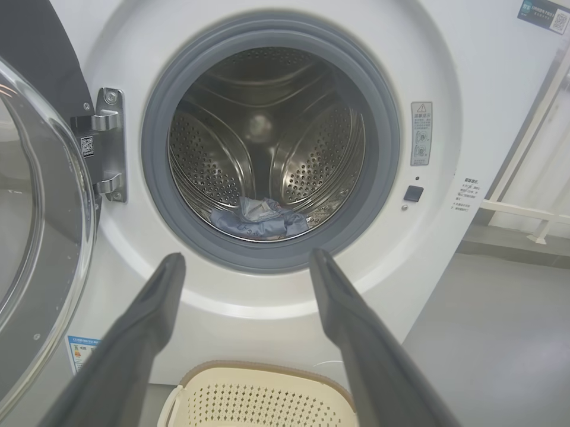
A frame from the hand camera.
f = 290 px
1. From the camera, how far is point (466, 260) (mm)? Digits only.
1397
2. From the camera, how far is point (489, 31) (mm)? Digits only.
326
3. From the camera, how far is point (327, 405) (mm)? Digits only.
474
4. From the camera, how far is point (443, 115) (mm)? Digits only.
374
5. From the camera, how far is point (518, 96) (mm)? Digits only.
361
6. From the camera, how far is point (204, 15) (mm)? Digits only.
301
